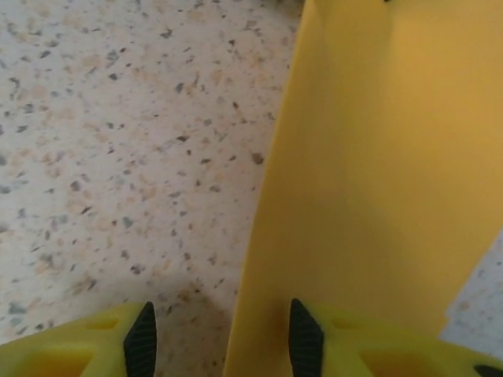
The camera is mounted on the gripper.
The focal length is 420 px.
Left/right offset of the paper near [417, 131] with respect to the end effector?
60 mm to the right
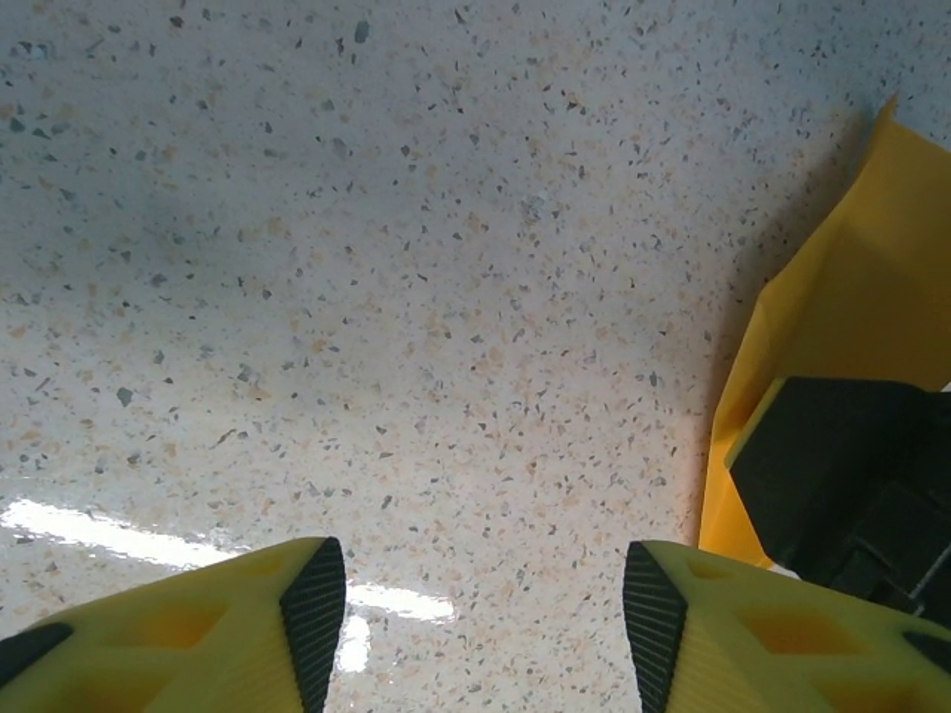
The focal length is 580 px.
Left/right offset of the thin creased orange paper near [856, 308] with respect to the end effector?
141 mm to the right
